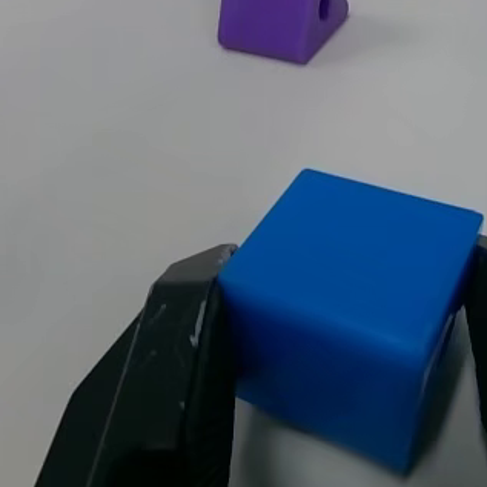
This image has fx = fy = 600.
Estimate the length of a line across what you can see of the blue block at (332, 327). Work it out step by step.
True span ≈ 4.0 cm
Endpoints: (305, 434), (370, 184)
Apparent span = √((370 − 305)² + (434 − 184)²) = 258 px
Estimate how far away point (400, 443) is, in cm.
8.1
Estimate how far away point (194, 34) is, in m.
0.19
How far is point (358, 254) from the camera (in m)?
0.08
